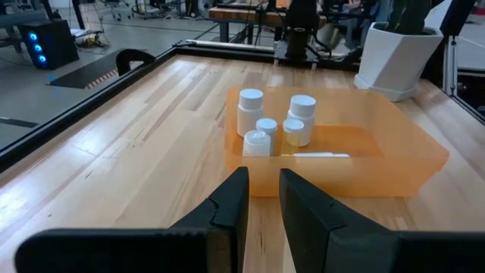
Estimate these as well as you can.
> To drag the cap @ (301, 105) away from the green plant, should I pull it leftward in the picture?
Yes.
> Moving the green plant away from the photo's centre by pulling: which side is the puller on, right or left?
Right.
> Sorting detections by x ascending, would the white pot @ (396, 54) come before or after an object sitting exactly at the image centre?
After.
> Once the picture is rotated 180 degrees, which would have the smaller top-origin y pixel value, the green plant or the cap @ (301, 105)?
The cap.
